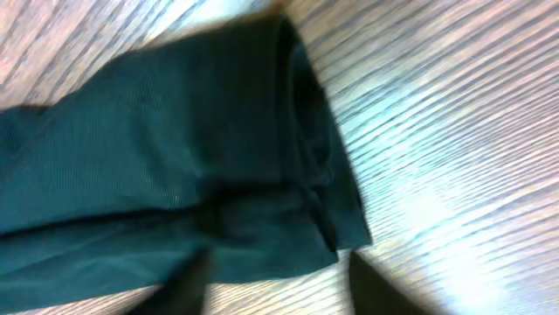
- Right or left: which way to slide the gripper toward the black fabric at [183, 157]?
= left
- Along the gripper's pointing direction, how far is the fingertip plane from the black fabric at [183, 157]? I need it in metres. Number only.
= 0.042
